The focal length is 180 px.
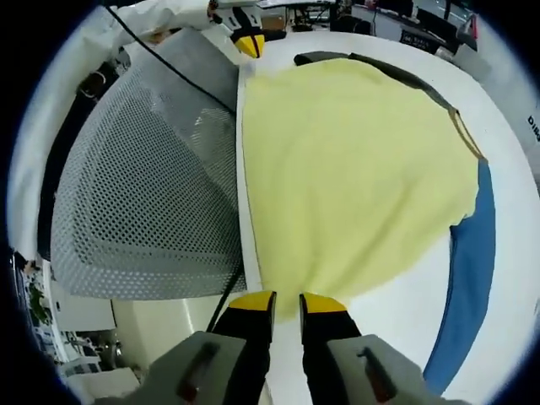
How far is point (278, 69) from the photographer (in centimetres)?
26.0

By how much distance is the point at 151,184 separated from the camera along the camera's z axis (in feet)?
0.386

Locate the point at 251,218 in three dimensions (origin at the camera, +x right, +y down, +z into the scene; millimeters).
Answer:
(-28, 7, 171)

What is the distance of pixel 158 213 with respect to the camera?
0.386 ft

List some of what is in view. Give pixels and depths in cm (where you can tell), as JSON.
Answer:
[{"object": "blue template", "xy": [468, 278]}, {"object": "garment", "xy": [355, 169], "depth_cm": 17.4}]

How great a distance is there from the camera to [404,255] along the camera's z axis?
140 mm

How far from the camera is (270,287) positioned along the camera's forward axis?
0.148 metres

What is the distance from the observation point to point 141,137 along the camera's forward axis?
11.5cm

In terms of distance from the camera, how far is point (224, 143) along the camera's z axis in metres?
0.217

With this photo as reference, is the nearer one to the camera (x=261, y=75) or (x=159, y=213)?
(x=159, y=213)

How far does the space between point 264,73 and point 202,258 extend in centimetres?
32.4

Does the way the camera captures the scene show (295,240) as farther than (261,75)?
No

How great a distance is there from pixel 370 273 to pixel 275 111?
22.5 centimetres

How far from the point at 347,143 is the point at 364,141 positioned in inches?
0.89

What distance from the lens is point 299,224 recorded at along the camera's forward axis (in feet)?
0.534

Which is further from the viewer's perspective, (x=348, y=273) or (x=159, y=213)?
(x=348, y=273)

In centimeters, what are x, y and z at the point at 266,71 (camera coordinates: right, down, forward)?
(-2.8, -26.9, 26.3)

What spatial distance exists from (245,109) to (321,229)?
0.201 meters
